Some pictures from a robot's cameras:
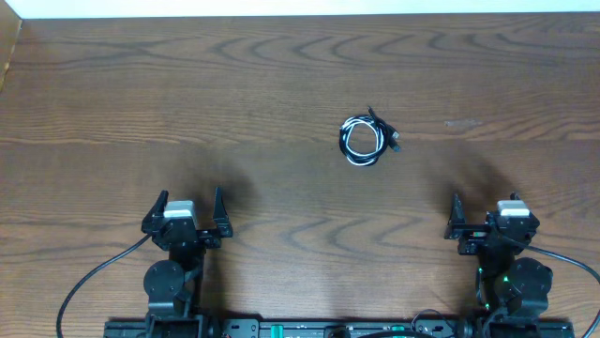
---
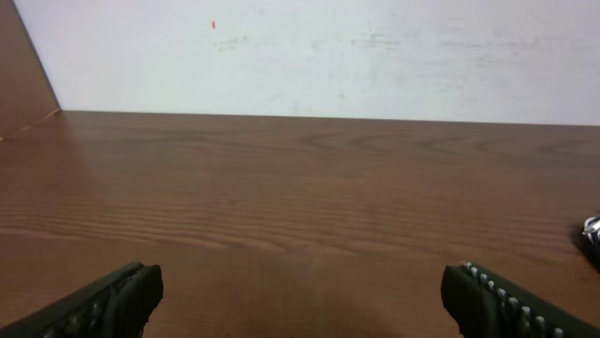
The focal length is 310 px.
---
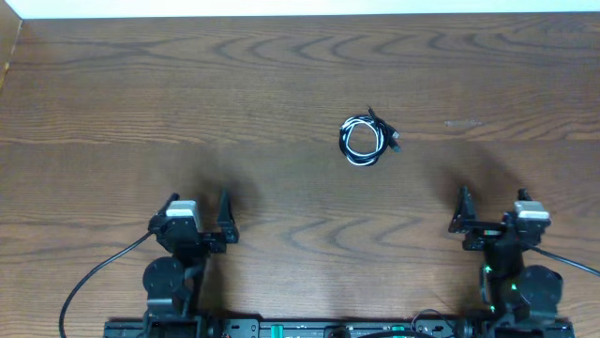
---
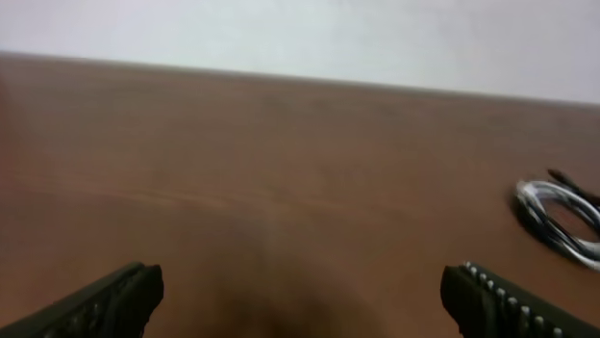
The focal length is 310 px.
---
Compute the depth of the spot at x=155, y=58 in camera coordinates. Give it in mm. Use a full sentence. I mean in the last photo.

From where the picture was taken, the spot at x=155, y=58 is about 573 millimetres away.

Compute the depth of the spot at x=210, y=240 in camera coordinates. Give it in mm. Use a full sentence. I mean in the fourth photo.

From the look of it, the spot at x=210, y=240 is 285 millimetres from the camera.

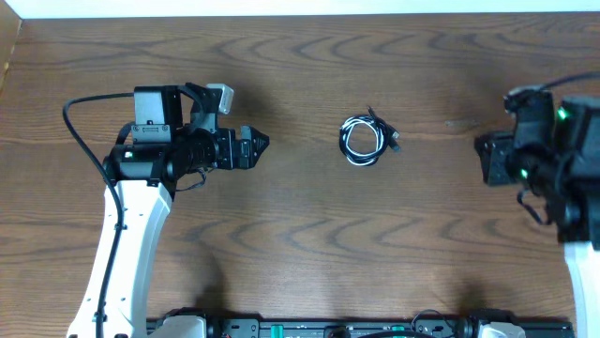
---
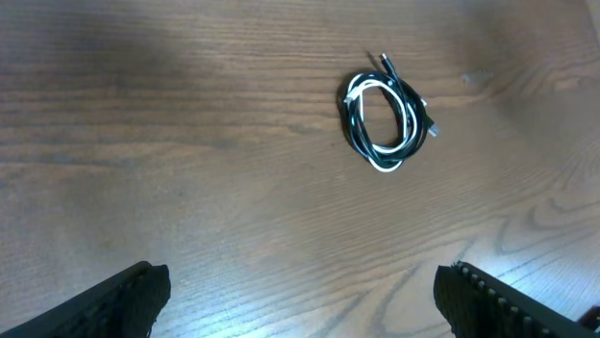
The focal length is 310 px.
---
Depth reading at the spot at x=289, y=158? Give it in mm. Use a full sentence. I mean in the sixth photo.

From the lens, the spot at x=289, y=158 is about 323 millimetres away.

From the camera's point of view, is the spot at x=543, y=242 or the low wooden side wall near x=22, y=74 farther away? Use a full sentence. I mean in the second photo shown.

Of the low wooden side wall near x=22, y=74 and the spot at x=543, y=242, the one farther from the camera is the low wooden side wall near x=22, y=74.

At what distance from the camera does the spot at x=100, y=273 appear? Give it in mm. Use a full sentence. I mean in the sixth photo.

The distance between the lens and the spot at x=100, y=273 is 239 millimetres.

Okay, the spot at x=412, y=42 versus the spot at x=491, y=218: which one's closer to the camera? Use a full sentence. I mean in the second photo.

Of the spot at x=412, y=42 and the spot at x=491, y=218, the one in front from the camera's view is the spot at x=491, y=218.

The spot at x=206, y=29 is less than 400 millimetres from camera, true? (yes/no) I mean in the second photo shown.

no

